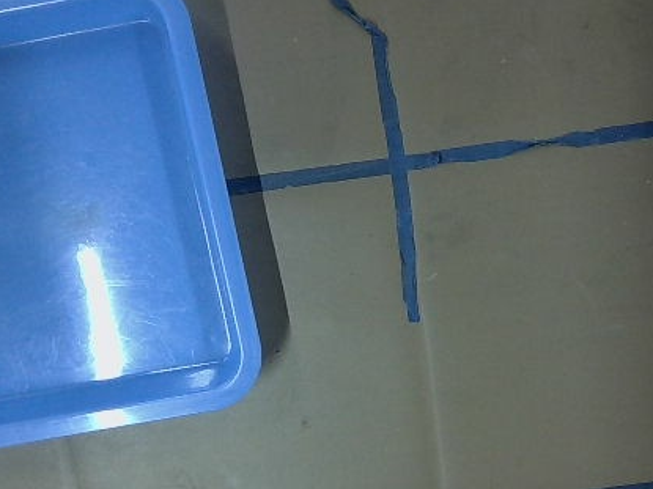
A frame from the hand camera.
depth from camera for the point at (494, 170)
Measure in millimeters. I'd estimate 452 millimeters.
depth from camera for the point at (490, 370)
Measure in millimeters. I'd estimate 469 millimeters.
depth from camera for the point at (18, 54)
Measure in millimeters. I'd estimate 467 millimeters.
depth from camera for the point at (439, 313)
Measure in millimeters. I'd estimate 466 millimeters.
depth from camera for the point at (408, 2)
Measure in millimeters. I'd estimate 443 millimeters.
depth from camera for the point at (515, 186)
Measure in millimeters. I'd estimate 452 millimeters.
